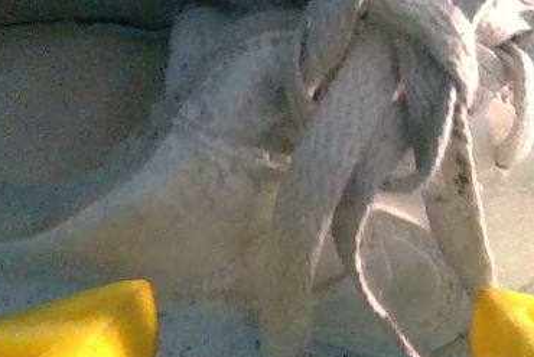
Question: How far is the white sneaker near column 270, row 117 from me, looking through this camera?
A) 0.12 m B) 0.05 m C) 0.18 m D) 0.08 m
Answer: D

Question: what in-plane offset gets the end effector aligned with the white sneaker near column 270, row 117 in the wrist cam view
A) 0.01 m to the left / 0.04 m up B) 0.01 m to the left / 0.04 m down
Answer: A

